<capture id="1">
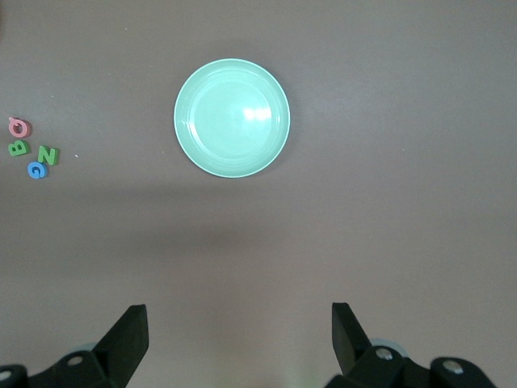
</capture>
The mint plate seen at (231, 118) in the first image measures 19.8 centimeters across.
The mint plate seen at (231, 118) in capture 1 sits 55.1 centimeters from the camera.
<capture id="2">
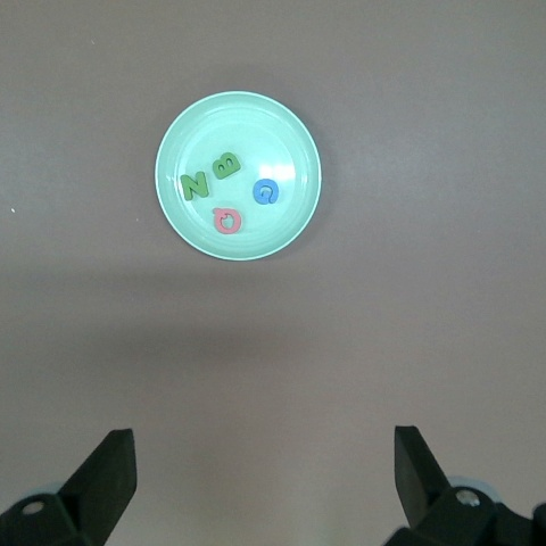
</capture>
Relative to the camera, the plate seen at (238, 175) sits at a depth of 54.4 centimeters.
